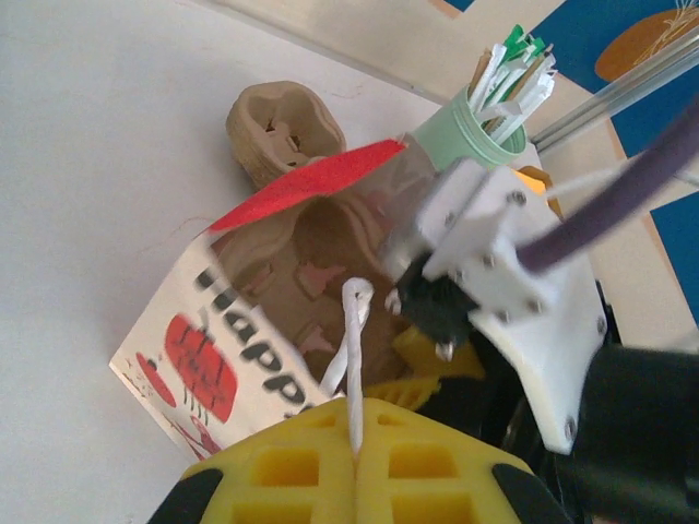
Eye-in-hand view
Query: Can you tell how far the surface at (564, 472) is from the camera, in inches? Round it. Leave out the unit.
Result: 5
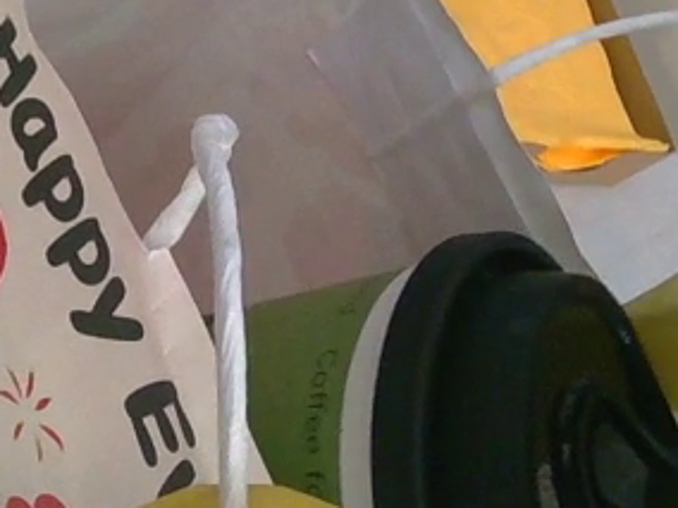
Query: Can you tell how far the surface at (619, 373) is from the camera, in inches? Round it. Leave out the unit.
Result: 7
